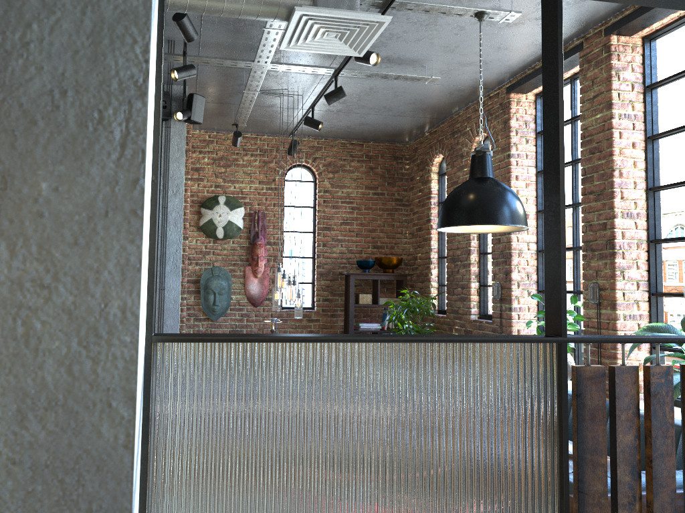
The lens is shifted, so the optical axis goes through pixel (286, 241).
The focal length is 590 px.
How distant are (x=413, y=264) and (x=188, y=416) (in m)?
6.36

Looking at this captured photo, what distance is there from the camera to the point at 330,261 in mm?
7105

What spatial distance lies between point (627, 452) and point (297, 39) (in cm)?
275

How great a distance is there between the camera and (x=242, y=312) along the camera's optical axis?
22.6 feet

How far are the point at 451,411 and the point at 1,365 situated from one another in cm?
71

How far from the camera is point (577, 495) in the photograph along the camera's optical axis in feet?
3.45

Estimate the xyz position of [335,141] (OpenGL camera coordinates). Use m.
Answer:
(0.60, 1.22, -7.23)

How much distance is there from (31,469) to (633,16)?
13.8 feet

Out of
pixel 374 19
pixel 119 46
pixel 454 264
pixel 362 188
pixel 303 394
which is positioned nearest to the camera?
pixel 119 46

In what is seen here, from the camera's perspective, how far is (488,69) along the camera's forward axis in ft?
16.0

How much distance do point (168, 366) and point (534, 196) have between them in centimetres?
477

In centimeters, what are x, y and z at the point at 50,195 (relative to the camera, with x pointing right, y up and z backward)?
(-32, 6, -79)

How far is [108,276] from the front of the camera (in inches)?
31.3

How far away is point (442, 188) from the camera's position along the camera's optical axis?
6674mm

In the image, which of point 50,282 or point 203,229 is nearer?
point 50,282

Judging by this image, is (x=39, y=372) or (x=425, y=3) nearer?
(x=39, y=372)

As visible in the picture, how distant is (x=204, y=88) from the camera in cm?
549

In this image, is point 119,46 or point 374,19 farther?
point 374,19

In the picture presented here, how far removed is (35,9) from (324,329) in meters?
6.44

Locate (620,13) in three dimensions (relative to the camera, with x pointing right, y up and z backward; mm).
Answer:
(2153, 1477, -3808)

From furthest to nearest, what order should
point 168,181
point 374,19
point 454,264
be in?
point 454,264, point 168,181, point 374,19

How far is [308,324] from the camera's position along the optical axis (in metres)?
7.01

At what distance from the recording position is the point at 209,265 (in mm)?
6850
